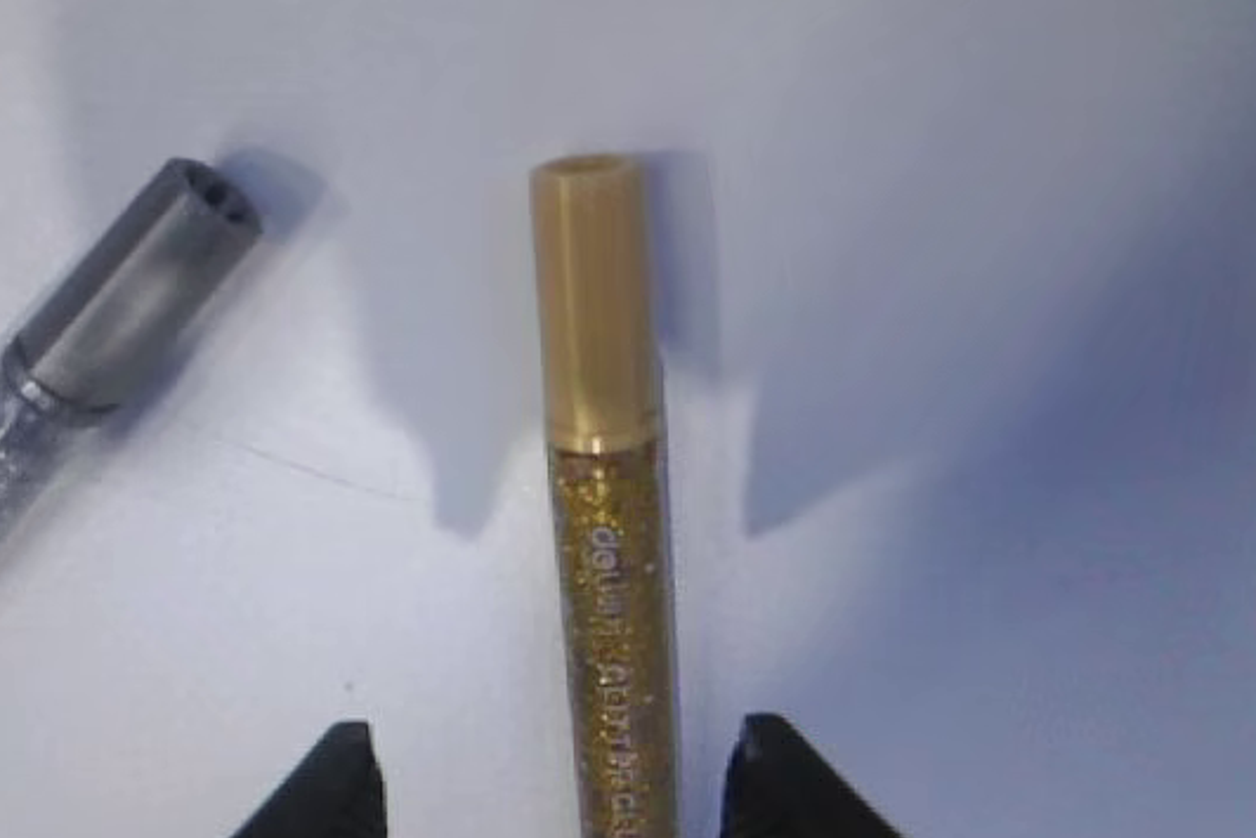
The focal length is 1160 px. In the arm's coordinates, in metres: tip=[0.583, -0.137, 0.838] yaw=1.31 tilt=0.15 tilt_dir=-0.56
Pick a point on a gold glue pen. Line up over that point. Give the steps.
Gold glue pen: at (603, 626)
Where the gripper would land: (553, 583)
Error right in the picture ~ 0.006 m
Error up in the picture ~ -0.005 m
Picture right, in the arm's axes = (cos(yaw), sin(yaw)) = (cos(1.31), sin(1.31)) = (0.258, 0.966)
Picture up, in the arm's axes = (-sin(yaw), cos(yaw)) = (-0.966, 0.258)
Move = error right * picture right + error up * picture up = 0.006 * (0.258, 0.966) + (-0.005) * (-0.966, 0.258) = (0.006, 0.005) m
Target = tip + move = (0.583, -0.137) + (0.006, 0.005) = (0.589, -0.132) m
Length of the move = sqrt(0.006**2 + 0.005**2) = 0.008 m
Already lined up (within 0.02 m)? 0.008 < 0.02, so yes
